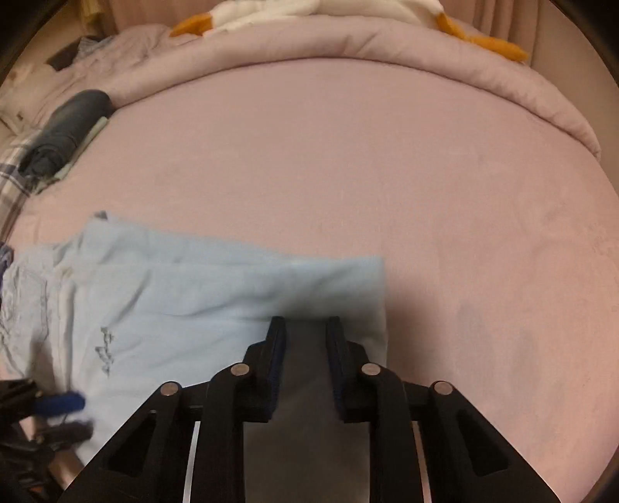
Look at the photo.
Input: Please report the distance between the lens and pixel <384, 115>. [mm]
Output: 206 millimetres
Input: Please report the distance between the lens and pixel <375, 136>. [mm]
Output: 184 millimetres
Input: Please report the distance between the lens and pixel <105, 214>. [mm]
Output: 169 millimetres
